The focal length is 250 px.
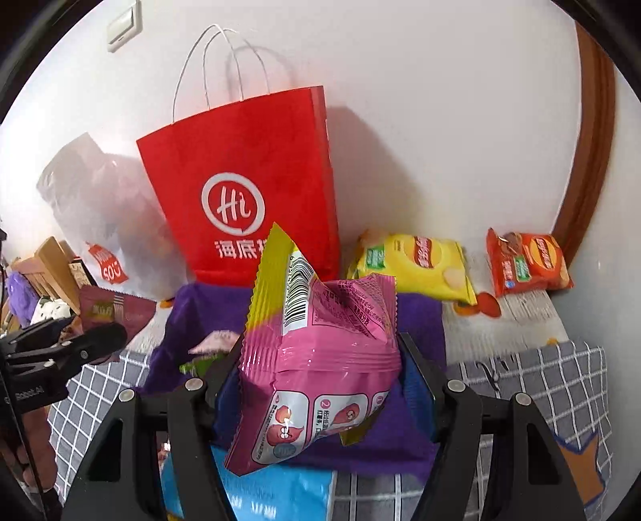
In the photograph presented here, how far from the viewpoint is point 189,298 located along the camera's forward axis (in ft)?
1.067

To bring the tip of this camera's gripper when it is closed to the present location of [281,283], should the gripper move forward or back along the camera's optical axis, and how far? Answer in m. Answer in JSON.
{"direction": "back", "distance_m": 0.026}

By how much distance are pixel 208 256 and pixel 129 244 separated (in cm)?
13.2

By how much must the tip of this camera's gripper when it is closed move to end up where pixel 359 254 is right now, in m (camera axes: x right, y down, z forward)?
(0.047, -0.062, 0.221)

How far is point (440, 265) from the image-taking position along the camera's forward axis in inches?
12.96

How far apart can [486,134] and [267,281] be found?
37.6cm

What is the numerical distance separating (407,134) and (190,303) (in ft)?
1.290

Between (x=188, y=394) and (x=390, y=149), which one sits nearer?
(x=188, y=394)

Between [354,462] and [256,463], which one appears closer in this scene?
[256,463]

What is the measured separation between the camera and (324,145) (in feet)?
0.772

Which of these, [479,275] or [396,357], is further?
[479,275]

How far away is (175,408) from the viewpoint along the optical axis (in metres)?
0.059

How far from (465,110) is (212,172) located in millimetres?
344

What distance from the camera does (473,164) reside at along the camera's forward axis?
30.4cm

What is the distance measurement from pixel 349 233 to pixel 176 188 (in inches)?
10.88

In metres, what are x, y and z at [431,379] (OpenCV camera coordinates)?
(0.038, 0.038, 0.077)

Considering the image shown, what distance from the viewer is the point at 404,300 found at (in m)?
0.297

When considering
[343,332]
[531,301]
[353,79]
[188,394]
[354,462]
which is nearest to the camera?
[188,394]

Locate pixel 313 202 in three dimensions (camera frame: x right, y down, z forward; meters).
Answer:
(-0.012, -0.074, 0.251)

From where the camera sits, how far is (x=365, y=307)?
0.343 feet

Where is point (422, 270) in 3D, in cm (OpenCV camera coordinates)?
(13.4, -0.4, 32.5)

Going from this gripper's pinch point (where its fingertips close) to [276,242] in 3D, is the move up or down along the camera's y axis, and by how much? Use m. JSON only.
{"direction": "up", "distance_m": 0.050}

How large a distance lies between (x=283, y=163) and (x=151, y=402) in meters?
0.225

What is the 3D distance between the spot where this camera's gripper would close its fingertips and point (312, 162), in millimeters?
170

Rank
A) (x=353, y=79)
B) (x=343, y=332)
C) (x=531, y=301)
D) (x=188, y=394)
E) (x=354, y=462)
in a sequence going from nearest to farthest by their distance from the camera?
(x=188, y=394) < (x=343, y=332) < (x=354, y=462) < (x=353, y=79) < (x=531, y=301)

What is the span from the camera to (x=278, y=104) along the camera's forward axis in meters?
0.182

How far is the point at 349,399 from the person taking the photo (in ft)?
0.265
